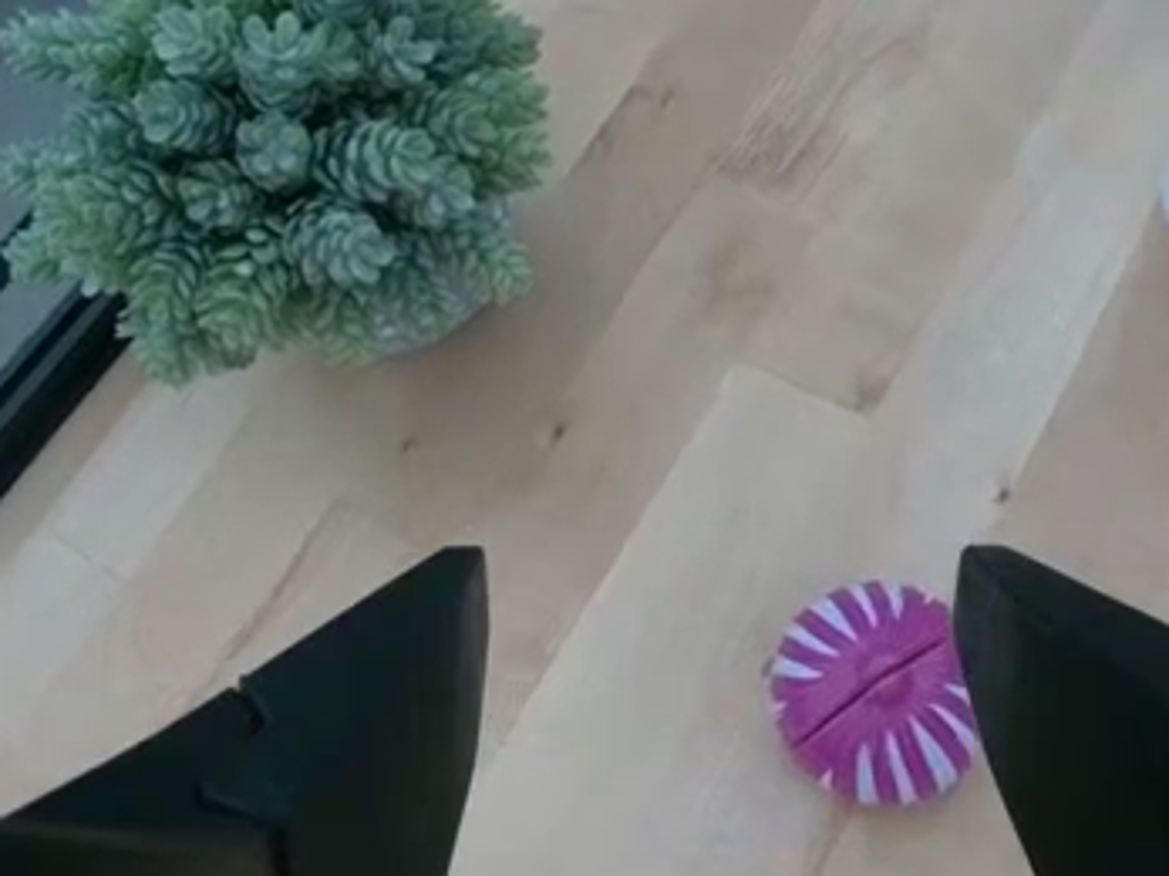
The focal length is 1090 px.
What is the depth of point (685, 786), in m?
0.295
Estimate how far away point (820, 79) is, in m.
0.394
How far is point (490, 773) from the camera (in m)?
0.307
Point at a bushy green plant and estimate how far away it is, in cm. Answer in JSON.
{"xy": [298, 149], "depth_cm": 26.4}
